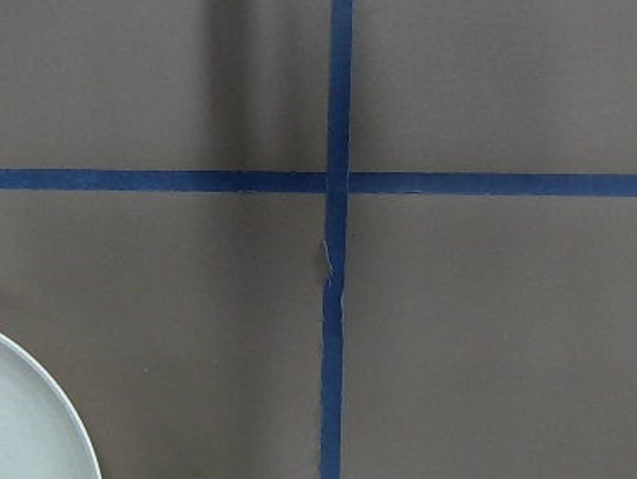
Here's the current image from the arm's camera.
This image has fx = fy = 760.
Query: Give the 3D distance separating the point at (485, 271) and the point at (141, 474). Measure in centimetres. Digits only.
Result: 19.0
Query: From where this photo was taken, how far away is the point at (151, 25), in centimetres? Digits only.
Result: 36.8
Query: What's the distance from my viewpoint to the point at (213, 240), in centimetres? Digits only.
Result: 36.1
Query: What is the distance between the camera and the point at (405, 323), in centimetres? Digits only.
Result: 35.6
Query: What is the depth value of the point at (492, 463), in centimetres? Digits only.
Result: 35.1
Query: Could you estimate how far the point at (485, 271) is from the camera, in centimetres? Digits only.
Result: 35.6
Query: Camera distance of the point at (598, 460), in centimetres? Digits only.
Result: 35.0
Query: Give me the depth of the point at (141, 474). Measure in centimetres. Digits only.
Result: 35.6
